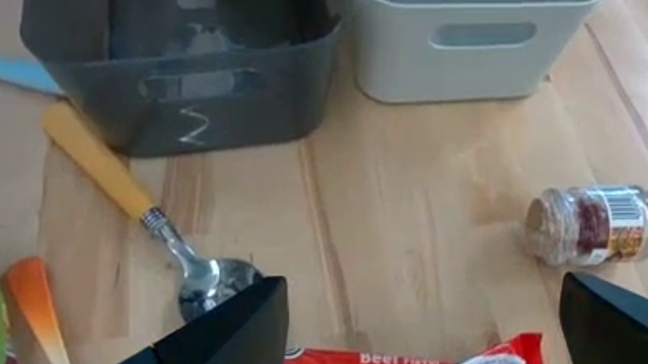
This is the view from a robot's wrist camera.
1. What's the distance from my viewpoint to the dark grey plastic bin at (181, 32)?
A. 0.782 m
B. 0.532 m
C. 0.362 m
C
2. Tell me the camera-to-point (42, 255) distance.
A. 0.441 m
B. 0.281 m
B
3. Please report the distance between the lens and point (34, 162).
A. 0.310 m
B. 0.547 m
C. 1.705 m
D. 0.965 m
A
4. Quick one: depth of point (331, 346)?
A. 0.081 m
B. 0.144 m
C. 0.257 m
C
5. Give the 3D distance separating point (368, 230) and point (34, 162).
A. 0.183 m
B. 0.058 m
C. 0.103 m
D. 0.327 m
A
